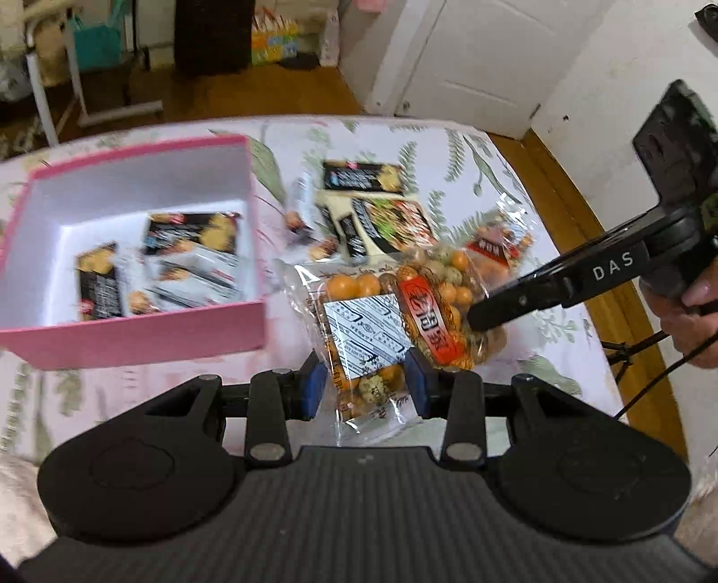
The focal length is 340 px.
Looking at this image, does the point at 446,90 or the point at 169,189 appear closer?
the point at 169,189

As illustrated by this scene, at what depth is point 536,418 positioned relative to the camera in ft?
0.22

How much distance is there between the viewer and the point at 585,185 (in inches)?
54.97

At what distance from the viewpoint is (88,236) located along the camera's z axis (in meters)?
0.33

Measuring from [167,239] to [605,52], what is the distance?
75.70 inches

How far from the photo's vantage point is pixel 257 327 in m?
0.28

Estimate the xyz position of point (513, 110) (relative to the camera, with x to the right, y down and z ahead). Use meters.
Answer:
(0.808, -0.899, 1.508)

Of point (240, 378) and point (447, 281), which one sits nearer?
point (447, 281)

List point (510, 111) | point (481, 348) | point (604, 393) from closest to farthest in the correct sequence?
point (481, 348) < point (604, 393) < point (510, 111)

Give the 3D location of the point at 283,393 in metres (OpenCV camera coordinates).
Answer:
(-0.026, 0.037, 0.101)

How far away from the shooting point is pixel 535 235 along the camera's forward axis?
0.53 metres

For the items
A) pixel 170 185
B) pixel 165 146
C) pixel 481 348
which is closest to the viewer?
pixel 481 348

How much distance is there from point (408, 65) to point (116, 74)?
1.27 meters

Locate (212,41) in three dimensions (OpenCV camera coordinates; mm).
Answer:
(-674, -1053, 1104)

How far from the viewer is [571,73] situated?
127.1 centimetres

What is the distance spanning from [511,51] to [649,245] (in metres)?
1.58

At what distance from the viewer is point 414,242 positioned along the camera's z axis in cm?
40.1

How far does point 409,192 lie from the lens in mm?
497

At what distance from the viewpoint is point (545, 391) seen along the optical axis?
0.271 feet

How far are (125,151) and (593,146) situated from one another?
1.82 m

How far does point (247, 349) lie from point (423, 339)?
206mm

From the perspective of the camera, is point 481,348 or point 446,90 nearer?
point 481,348

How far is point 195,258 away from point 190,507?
326 millimetres
